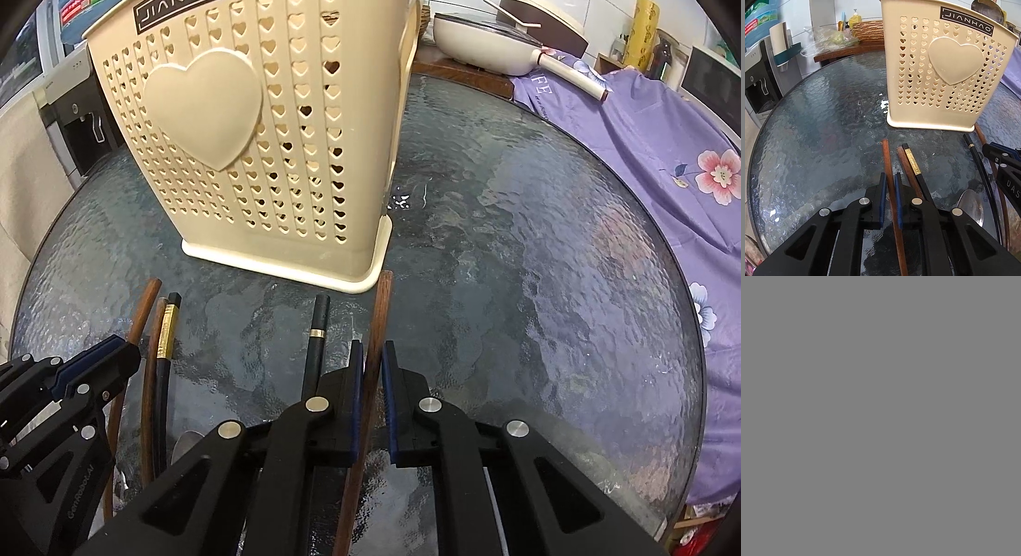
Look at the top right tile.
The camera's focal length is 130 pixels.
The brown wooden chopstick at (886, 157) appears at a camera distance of 14.2 cm.
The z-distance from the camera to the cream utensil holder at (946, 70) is 10.1 cm.
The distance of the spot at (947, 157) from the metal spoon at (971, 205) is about 6.8 cm.
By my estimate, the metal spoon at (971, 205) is 8.5 cm from the camera.
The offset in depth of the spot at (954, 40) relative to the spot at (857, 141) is -8.8 cm.
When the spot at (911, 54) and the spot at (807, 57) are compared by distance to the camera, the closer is the spot at (911, 54).
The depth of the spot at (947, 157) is 14.1 cm.
